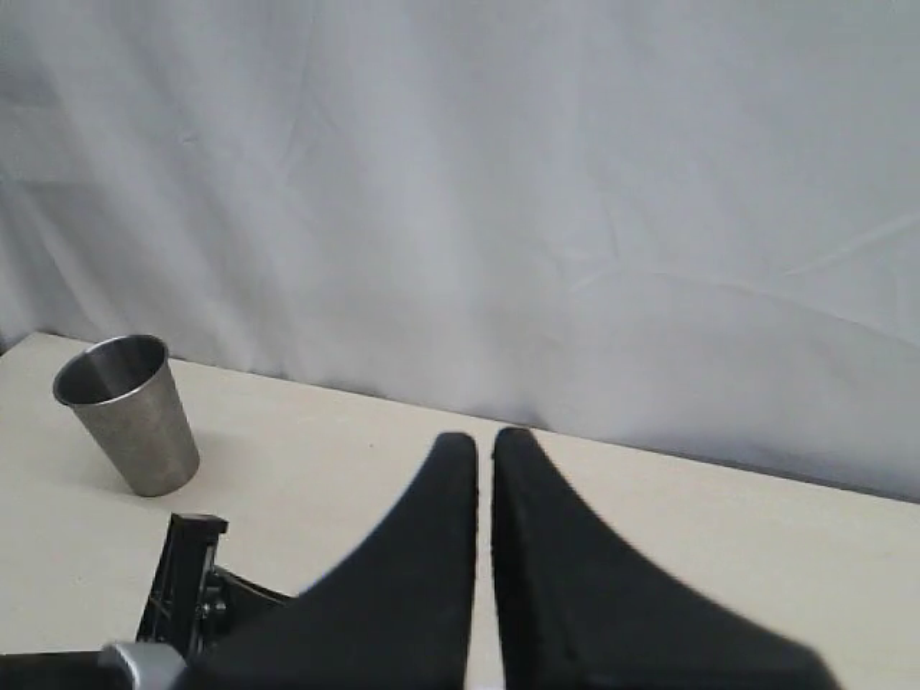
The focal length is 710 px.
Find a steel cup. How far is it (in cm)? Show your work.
Position in the image: (128, 414)
Edges: (90, 348), (194, 471)
Apparent size = sqrt((194 - 90)^2 + (471 - 348)^2) = 161 px
Actual size ≈ 13.8 cm
Distance = focal length * actual size / apparent size = 710 * 13.8 / 161 = 60.9 cm
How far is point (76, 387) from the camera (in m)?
0.586
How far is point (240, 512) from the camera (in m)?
0.600
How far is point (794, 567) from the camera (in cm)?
50.7
